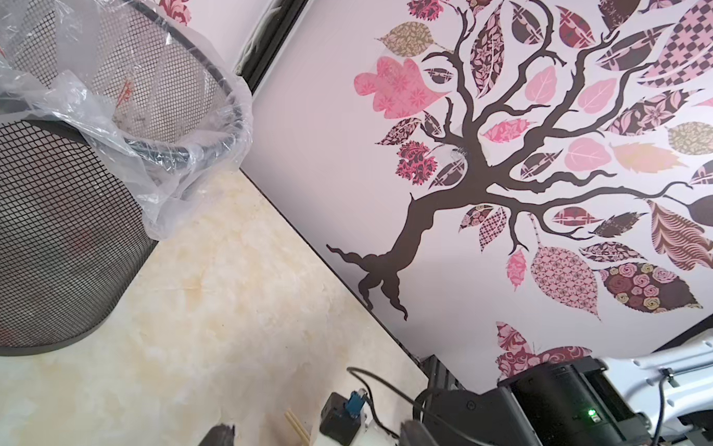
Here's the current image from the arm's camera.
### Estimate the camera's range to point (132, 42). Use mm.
324

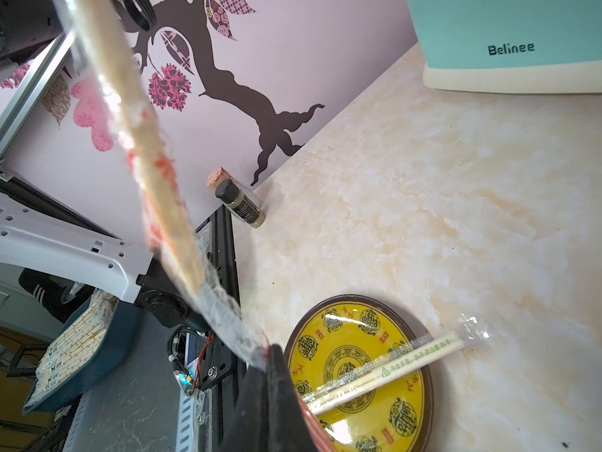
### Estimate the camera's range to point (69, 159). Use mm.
493

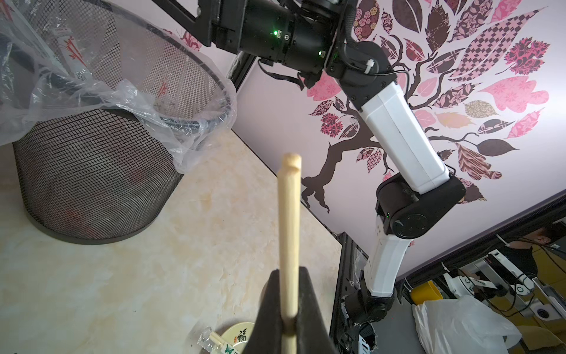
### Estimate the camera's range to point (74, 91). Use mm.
147

